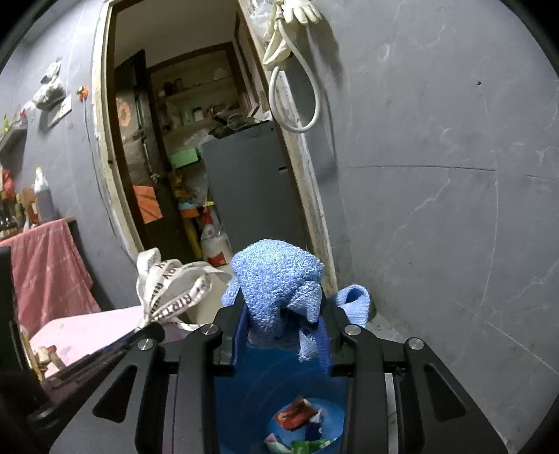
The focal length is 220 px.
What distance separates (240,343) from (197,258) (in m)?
1.66

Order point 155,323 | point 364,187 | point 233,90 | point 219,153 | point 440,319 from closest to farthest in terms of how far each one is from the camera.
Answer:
point 155,323 → point 440,319 → point 364,187 → point 219,153 → point 233,90

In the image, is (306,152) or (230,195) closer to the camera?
(306,152)

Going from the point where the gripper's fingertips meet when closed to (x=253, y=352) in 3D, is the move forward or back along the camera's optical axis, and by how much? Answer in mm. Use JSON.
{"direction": "forward", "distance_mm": 218}

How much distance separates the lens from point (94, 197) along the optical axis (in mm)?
596

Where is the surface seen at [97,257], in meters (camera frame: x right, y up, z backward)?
(-0.728, -0.101, -0.642)

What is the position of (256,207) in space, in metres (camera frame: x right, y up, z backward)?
(-0.108, 0.134, -1.128)

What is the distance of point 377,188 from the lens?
55.6 cm

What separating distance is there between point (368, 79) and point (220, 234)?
148.1cm

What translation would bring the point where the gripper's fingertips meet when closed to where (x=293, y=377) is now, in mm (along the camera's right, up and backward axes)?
(34, -272, -254)

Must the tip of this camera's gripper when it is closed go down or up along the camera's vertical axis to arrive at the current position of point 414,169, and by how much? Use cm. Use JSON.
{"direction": "up", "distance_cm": 17.6}

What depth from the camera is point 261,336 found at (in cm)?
10.1

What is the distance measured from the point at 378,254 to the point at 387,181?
26.6cm

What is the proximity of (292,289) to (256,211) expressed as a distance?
1.05 m

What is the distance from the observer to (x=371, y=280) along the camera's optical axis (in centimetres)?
75.1

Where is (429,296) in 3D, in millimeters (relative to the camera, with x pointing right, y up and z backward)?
(396, -165, -441)

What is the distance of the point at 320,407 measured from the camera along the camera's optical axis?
36.4 cm

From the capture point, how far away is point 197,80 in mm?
1614

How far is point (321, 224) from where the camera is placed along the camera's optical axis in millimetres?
819

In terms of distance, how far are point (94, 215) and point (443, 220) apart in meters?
1.09

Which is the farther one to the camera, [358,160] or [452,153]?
[358,160]

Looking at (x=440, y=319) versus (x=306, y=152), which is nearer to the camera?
(x=440, y=319)

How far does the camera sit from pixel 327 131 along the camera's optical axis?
70.9 cm

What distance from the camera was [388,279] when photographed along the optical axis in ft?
2.07

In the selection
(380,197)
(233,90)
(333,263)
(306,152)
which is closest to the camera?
(380,197)

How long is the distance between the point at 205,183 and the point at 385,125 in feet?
5.40

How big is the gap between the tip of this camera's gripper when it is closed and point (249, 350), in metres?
0.28
